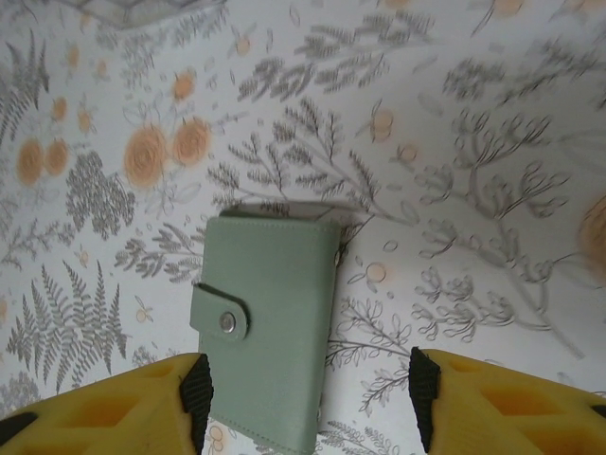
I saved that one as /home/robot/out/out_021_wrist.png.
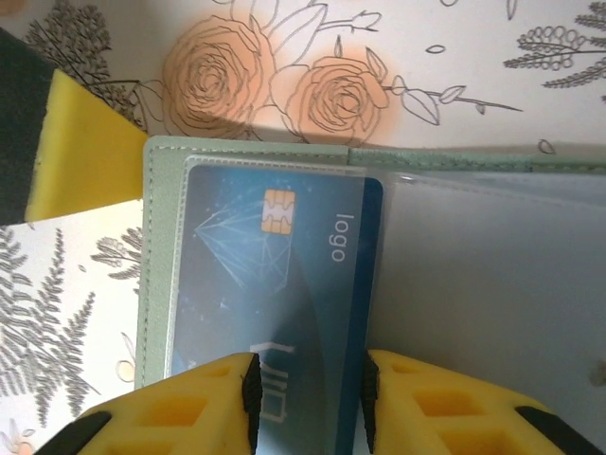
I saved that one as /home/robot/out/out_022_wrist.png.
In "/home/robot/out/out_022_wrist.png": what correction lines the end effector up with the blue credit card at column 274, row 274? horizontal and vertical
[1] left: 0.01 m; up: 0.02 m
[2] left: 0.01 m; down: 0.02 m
[1]
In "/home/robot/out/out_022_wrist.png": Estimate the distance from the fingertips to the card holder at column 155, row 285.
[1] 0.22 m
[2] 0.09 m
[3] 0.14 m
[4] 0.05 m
[4]
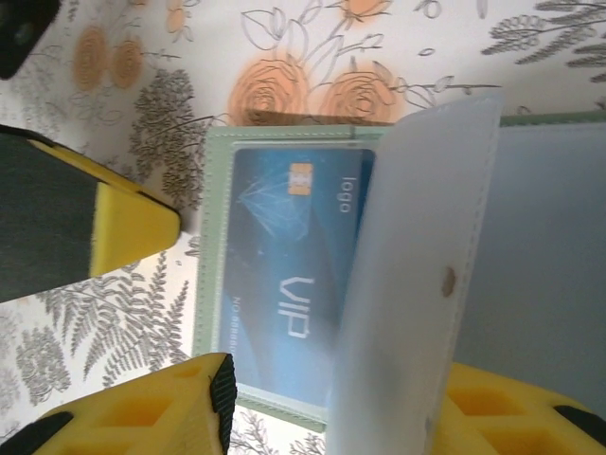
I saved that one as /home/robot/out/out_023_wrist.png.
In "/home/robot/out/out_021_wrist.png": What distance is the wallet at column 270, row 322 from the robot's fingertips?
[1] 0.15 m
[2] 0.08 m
[2]
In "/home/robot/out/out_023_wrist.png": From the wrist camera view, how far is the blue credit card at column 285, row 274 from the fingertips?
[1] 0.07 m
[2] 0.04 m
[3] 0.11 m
[2]
